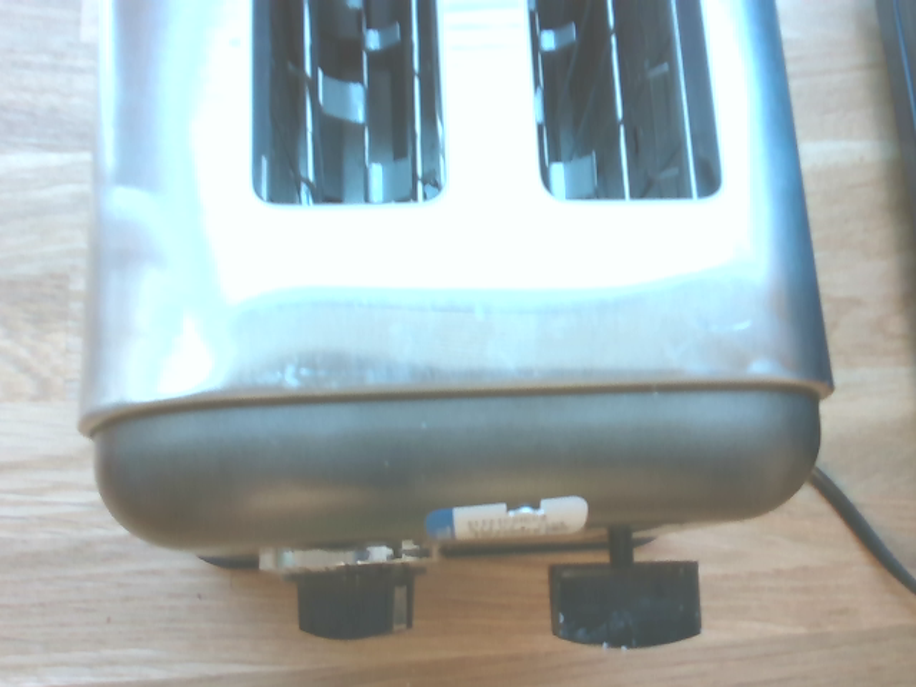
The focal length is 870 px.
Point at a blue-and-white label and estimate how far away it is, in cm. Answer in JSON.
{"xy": [558, 515], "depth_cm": 17.3}
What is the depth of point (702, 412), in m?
0.17
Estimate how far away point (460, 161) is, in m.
0.17
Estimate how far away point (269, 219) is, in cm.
16.8
